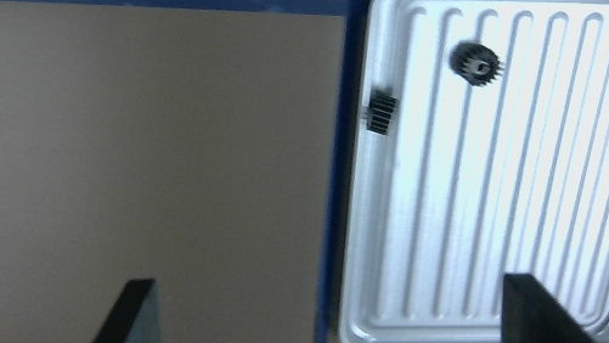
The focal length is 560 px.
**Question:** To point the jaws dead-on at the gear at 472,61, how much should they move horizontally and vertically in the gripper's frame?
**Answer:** 3.5 in right, 2.2 in up

